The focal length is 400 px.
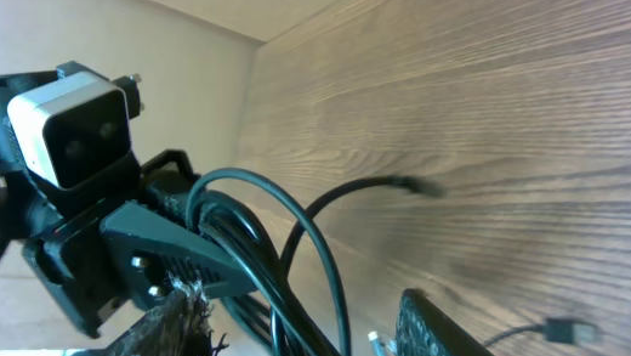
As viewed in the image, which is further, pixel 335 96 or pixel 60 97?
pixel 335 96

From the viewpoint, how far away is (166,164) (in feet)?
0.80

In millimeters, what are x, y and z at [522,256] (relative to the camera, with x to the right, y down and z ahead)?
(165, 63, 319)

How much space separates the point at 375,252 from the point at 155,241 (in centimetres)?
32.7

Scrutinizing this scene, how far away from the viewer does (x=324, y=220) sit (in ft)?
1.89

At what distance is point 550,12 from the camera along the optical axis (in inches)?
12.95

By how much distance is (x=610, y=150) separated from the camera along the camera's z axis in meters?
0.28

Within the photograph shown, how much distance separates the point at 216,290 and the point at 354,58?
46.1cm

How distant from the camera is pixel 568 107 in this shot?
30.5cm

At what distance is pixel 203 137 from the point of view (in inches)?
37.55

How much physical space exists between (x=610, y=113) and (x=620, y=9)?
0.255 ft

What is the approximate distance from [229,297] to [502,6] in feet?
1.17

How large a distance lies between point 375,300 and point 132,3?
810 millimetres

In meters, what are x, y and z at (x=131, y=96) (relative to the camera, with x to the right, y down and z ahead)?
(-0.093, -0.041, 0.194)

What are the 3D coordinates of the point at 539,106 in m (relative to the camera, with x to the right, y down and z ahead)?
(0.184, -0.059, 0.325)

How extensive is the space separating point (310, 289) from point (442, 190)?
0.898ft

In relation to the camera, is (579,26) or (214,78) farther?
(214,78)

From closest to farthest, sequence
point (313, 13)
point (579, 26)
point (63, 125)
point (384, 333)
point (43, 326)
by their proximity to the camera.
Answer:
point (63, 125), point (579, 26), point (384, 333), point (313, 13), point (43, 326)

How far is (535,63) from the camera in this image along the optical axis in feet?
1.09

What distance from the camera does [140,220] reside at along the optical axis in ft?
0.63

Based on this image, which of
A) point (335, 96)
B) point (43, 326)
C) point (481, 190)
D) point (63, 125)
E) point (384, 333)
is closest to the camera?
point (63, 125)

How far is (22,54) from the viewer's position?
759 mm

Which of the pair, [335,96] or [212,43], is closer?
[335,96]
